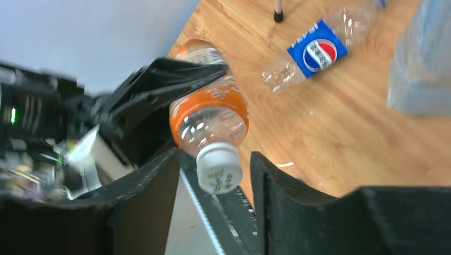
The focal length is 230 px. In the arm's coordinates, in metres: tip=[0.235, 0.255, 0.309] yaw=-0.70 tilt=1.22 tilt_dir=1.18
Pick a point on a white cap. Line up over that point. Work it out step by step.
White cap: pixel (219, 172)
Going straight down, the gripper lands at: (216, 154)
Gap right in the picture ≈ 0.005 m
Gap up in the picture ≈ -0.012 m
Picture right, in the arm's axes = (cos(yaw), sin(yaw)) = (cos(-0.70), sin(-0.70)) = (0.765, -0.644)
Picture up, in the arm's axes = (-sin(yaw), cos(yaw)) = (0.644, 0.765)
Move = gap right × picture right + gap up × picture up = 0.005 × (0.765, -0.644) + (-0.012) × (0.644, 0.765) = (-0.004, -0.012) m
Target = tip + move = (0.235, 0.255) + (-0.004, -0.012) = (0.231, 0.243) m
Length of the move = √((-0.004)² + (-0.012)²) = 0.013 m
Lined up before the move (within 0.02 m)? 0.013 < 0.02, so yes
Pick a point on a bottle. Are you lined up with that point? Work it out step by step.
Bottle: pixel (339, 32)
Going straight down, the gripper lands at: (216, 154)
Gap right in the picture ≈ 0.031 m
Gap up in the picture ≈ 0.219 m
Picture right, in the arm's axes = (cos(yaw), sin(yaw)) = (cos(-0.70), sin(-0.70)) = (0.765, -0.644)
Picture up, in the arm's axes = (-sin(yaw), cos(yaw)) = (0.644, 0.765)
Move = gap right × picture right + gap up × picture up = 0.031 × (0.765, -0.644) + 0.219 × (0.644, 0.765) = (0.165, 0.148) m
Target = tip + move = (0.235, 0.255) + (0.165, 0.148) = (0.400, 0.403) m
Length of the move = √(0.165² + 0.148²) = 0.222 m
Lined up (within 0.02 m)? 0.222 ≥ 0.02, so no
